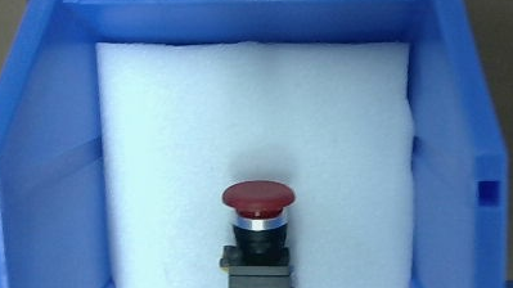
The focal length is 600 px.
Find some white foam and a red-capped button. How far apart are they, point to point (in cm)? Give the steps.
White foam: at (310, 117), depth ≈ 32.8 cm
Red-capped button: at (256, 198), depth ≈ 29.9 cm
Offset in the image plane ≈ 4.9 cm
Depth offset = 32.8 - 29.9 = 2.9 cm
Straight-line distance = √(offset in the image plane² + depth offset²) = √(4.9² + 2.9²) = 5.7 cm
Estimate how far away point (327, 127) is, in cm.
32.8
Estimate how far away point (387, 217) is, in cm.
33.3
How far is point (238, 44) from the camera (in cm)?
32.4
